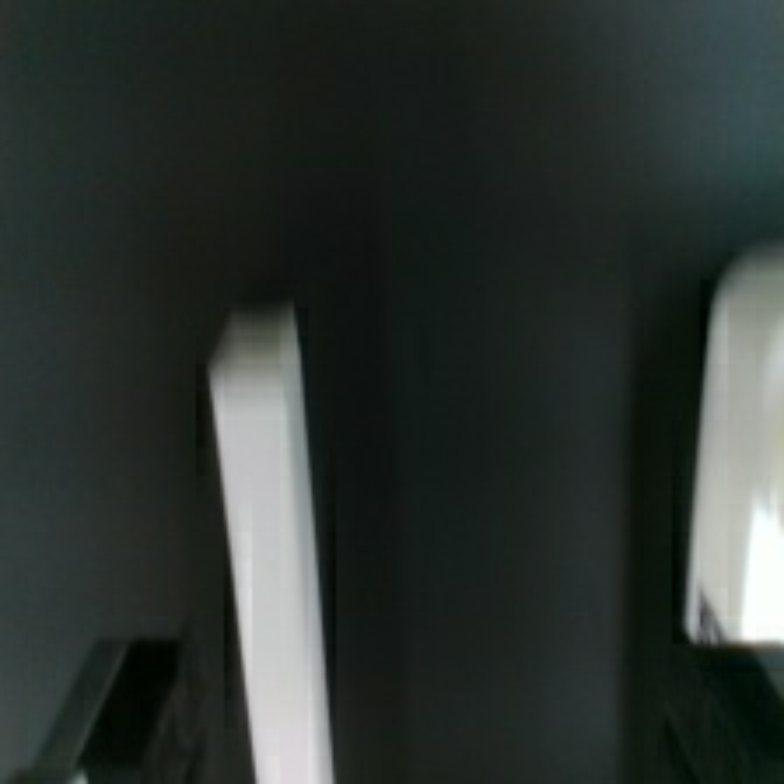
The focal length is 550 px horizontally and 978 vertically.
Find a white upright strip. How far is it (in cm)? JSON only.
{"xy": [264, 526], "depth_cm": 18.6}
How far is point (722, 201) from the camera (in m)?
0.19
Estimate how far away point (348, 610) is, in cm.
20.6
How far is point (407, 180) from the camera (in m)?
0.18
